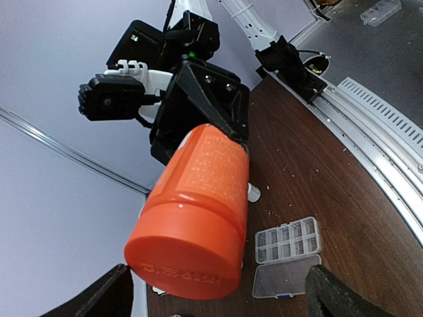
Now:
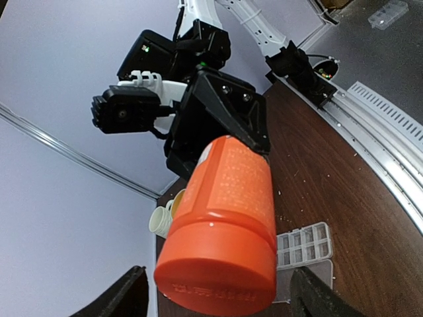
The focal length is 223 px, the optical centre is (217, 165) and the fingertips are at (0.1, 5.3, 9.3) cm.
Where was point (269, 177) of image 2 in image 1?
[245, 165]
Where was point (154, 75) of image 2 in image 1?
[140, 64]
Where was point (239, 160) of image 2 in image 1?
[214, 147]
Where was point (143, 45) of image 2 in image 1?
[132, 35]
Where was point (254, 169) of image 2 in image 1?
[229, 156]
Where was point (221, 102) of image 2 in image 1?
[202, 91]
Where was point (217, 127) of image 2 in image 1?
[199, 115]
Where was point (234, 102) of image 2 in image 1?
[217, 92]
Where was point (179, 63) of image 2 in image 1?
[167, 53]
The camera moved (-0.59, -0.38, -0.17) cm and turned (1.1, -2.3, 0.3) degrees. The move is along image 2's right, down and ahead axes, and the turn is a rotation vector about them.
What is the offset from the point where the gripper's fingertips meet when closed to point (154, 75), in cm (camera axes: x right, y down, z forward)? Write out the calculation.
In image 1: (140, 64)
Lens distortion: too large to triangulate
Depth by eye ≈ 18.6 cm
Right of the camera ≈ -5.8 cm
Down from the camera ≈ -8.2 cm
From the fingertips = (right, down, depth) − fingertips = (-5.8, -8.2, 18.6) − (0.1, 5.3, 9.3) = (-5.9, -13.5, 9.3) cm
Between the fingers? no
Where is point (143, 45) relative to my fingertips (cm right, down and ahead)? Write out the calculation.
In image 1: (132, 35)
Lens distortion: too large to triangulate
Depth by eye ≈ 21.7 cm
Right of the camera ≈ -8.4 cm
Down from the camera ≈ -13.5 cm
From the fingertips = (right, down, depth) − fingertips = (-8.4, -13.5, 21.7) − (0.1, 5.3, 9.3) = (-8.5, -18.8, 12.4) cm
Between the fingers? no
